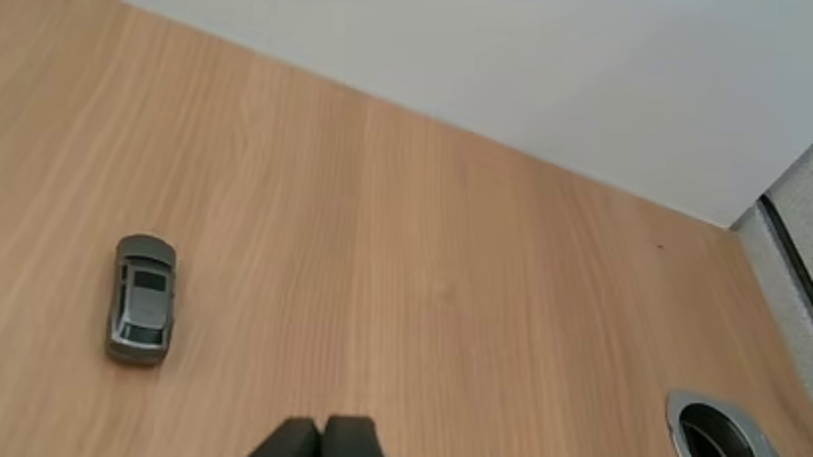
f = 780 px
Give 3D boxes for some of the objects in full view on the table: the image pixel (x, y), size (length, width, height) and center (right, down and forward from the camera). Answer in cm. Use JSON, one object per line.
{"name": "gray toy car", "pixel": [140, 318], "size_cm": [6.3, 2.5, 2.3], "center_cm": [-11.7, 3.1, 34.3]}

